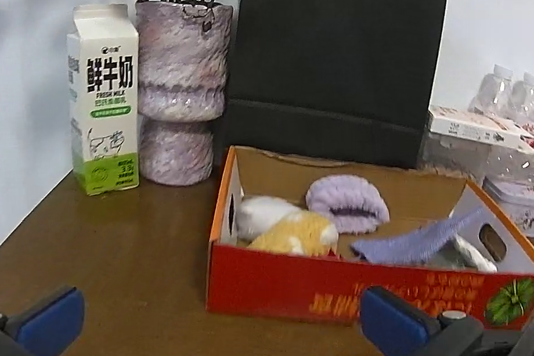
Q: Pulling the tin @ <518, 202> to centre it in the picture: is the trailing edge its right or left side?
A: right
Q: If the robot shifts sideways to the camera's right, does it go away from or toward the tin @ <518, 202>?
A: toward
Q: Which side, right or left, should the arm veer to deliberately nudge the milk carton @ <104, 99>?
A: left
